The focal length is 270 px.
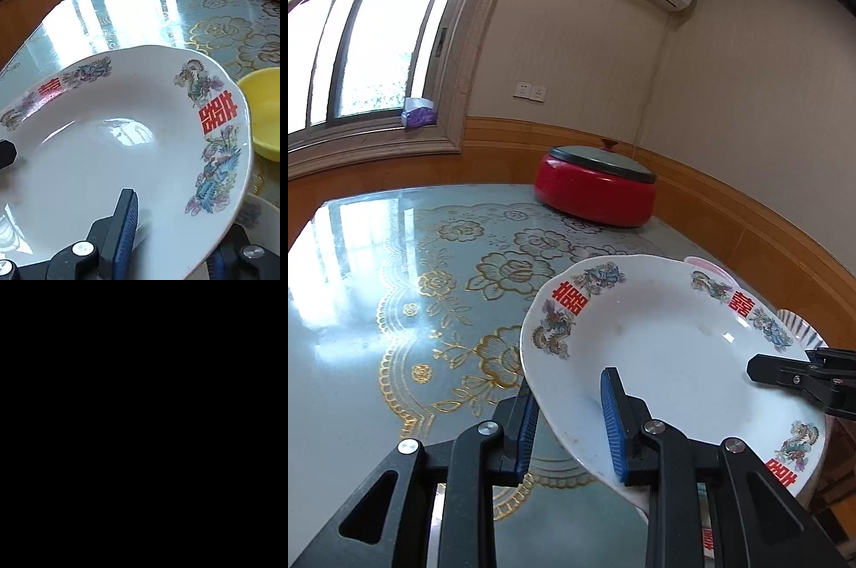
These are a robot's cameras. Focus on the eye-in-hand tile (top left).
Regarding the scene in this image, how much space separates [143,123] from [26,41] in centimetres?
62.2

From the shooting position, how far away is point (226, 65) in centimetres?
35.8

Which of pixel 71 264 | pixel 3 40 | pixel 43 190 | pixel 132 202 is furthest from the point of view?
pixel 3 40

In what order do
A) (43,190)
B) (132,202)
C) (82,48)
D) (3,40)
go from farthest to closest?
1. (3,40)
2. (82,48)
3. (43,190)
4. (132,202)

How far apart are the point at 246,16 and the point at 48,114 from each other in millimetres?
414

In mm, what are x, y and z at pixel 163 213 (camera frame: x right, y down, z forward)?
(11, 34, 124)

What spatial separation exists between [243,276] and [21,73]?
1.854 feet

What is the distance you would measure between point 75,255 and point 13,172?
133mm

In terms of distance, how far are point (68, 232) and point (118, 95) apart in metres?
0.097

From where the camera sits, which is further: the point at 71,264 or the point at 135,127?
the point at 135,127

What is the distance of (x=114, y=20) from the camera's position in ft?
1.846

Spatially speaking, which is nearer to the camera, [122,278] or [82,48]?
[122,278]

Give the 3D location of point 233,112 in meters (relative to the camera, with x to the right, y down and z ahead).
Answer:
(0.041, -0.012, 0.115)

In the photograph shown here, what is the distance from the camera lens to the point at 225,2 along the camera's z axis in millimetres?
496

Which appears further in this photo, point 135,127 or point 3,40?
point 3,40

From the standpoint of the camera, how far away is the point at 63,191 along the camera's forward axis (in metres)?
0.164

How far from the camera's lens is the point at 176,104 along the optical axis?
0.155 meters

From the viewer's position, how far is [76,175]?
0.169 metres

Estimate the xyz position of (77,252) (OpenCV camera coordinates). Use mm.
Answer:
(-20, 35, 78)

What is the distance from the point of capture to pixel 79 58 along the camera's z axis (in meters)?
0.487

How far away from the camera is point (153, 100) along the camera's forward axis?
0.557 ft

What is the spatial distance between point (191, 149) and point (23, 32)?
5.951ft

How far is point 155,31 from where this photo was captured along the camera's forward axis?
47.8cm
